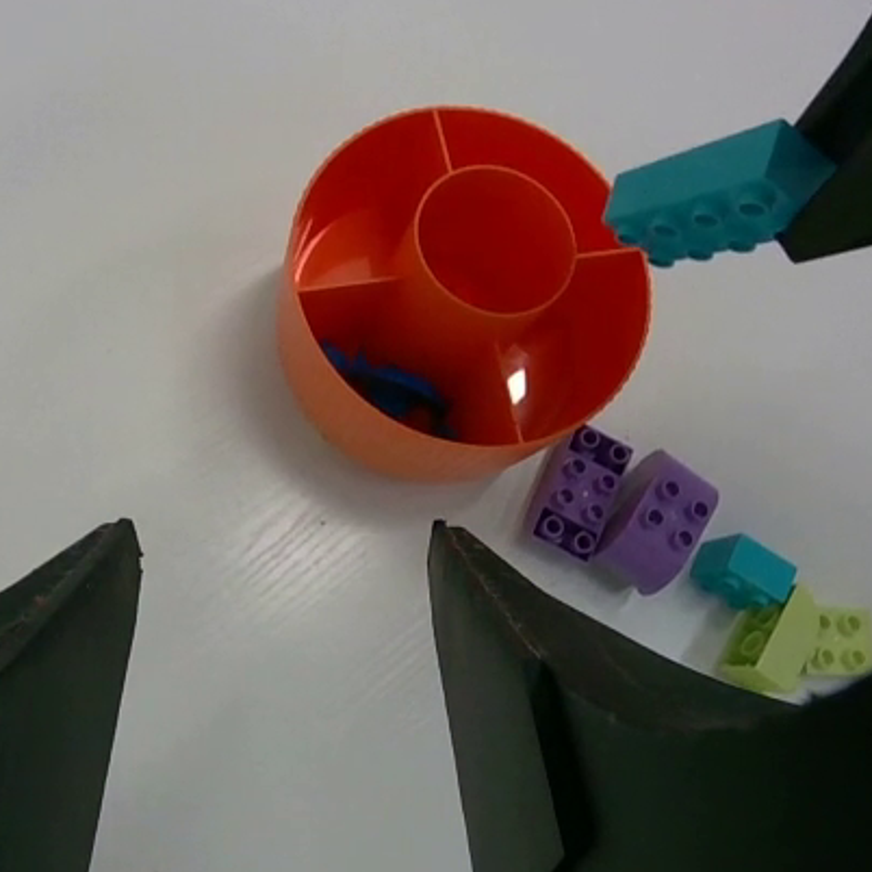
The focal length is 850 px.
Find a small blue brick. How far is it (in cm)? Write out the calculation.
Location: (727, 194)
Edge pixels: (703, 147), (738, 250)
Apparent span = sqrt((738 - 703)^2 + (250 - 147)^2) = 109 px
Real span ≈ 3.3 cm
Depth = focal length * real span / apparent span = 850 * 3.3 / 109 = 25.7 cm
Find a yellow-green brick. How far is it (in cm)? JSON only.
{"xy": [775, 638], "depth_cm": 38.2}
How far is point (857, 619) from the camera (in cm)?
39.9
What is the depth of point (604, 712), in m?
0.067
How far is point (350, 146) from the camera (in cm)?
34.5
